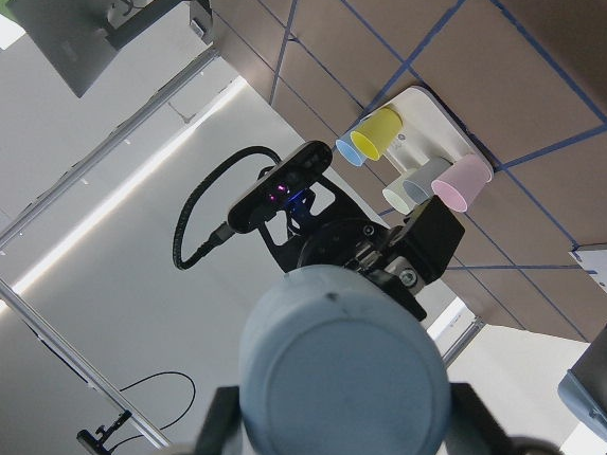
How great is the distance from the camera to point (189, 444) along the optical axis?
117 millimetres

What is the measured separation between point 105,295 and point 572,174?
7.785 ft

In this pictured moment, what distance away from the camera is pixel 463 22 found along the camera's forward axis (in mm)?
651

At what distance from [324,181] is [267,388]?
0.224 meters

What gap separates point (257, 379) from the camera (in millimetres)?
130

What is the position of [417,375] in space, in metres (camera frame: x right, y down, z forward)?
(0.031, 0.040, 0.131)

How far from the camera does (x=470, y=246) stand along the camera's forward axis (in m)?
1.178

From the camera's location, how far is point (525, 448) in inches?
4.35

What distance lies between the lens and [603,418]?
65.2 centimetres

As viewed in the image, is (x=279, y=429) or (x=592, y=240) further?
(x=592, y=240)

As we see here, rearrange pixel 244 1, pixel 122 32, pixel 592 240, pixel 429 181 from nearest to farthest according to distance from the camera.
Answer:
pixel 592 240, pixel 429 181, pixel 244 1, pixel 122 32

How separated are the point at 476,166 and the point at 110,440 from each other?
1.285 m

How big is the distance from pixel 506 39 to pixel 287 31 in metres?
0.550

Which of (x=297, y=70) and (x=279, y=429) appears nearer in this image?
(x=279, y=429)

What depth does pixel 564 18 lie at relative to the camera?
1.748ft

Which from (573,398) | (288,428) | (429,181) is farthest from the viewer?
(429,181)

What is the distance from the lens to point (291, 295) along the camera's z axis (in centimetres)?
14.3

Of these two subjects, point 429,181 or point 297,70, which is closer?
point 429,181

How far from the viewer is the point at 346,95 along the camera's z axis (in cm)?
106.7

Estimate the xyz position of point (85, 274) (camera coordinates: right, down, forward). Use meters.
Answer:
(-1.129, 0.244, 2.557)

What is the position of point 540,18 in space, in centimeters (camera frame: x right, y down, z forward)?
(26.8, -23.7, 55.5)

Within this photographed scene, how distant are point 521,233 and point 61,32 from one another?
107.1cm
